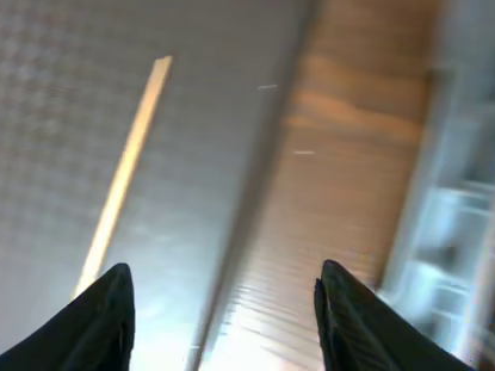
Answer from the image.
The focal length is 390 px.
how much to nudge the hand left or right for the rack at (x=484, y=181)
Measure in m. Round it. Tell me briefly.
About 0.16 m right, I think.
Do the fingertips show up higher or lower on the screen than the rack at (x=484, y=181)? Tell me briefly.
In the photo, the fingertips appear lower than the rack at (x=484, y=181).
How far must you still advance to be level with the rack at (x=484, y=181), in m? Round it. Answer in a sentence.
I'd say 0.14 m.
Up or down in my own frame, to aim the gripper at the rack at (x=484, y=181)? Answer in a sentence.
Move the gripper down.
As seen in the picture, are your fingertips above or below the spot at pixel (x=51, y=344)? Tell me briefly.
The fingertips appear above the spot at pixel (x=51, y=344) in the picture.
